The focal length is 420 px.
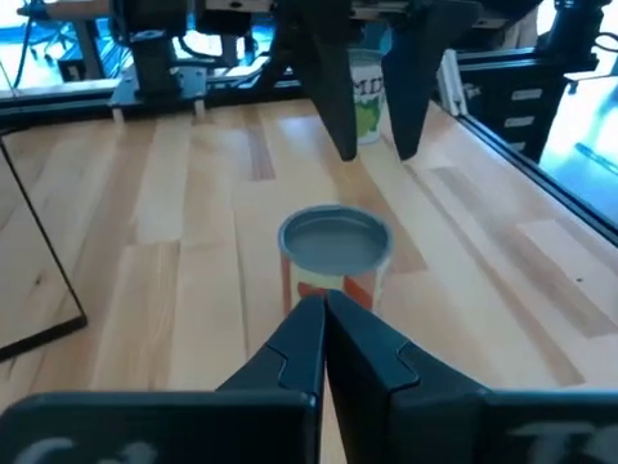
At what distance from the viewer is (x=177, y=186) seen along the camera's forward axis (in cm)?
39.4

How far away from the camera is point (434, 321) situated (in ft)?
0.852

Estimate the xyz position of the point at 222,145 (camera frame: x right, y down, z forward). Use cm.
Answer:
(-9.9, -9.8, 46.7)

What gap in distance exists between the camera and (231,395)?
35 mm

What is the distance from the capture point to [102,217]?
1.158 feet

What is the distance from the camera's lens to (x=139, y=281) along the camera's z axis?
0.288m

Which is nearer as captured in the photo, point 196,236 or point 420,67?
point 420,67

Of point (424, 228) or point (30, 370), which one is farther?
point (424, 228)

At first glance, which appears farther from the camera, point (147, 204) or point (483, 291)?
point (147, 204)

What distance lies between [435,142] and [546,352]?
0.274m

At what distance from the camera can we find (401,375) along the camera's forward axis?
0.208ft

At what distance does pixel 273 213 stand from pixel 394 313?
0.141m

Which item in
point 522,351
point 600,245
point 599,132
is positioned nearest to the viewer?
point 522,351

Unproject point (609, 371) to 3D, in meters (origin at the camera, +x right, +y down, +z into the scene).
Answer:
(0.160, 0.075, 0.231)

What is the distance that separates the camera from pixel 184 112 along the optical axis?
1.794 feet

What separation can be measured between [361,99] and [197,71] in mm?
280

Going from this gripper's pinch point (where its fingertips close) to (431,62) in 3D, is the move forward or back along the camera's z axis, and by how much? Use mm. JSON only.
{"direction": "forward", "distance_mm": 109}

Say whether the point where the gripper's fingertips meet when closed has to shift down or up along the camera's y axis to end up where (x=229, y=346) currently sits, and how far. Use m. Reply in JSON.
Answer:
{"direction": "down", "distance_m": 0.047}

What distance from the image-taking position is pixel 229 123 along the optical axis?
51.5 centimetres

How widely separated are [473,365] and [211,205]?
0.241 metres

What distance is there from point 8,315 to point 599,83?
3667mm

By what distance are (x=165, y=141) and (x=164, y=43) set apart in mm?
137

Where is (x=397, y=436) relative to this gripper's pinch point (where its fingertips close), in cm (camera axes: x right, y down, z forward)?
(0.9, 0.7, -5.4)

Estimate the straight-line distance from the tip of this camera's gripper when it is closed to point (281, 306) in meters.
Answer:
0.164

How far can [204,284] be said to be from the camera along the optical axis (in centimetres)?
28.7

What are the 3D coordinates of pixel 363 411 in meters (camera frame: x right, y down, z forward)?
(0.009, 0.031, 0.071)

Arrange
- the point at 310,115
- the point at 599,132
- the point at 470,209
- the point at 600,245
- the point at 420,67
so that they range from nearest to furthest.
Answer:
the point at 420,67, the point at 600,245, the point at 470,209, the point at 310,115, the point at 599,132
